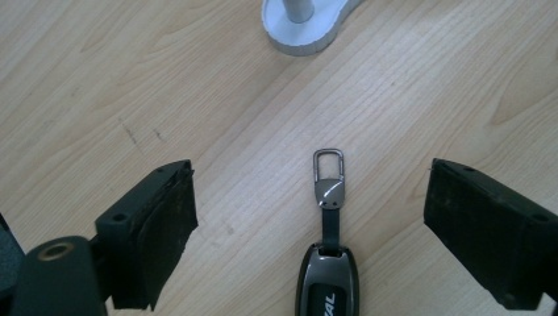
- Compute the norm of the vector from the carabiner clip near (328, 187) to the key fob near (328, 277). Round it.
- 0.06 m
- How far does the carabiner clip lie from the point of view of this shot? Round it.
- 0.20 m
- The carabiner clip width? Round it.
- 0.02 m
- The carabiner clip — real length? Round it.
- 0.04 m
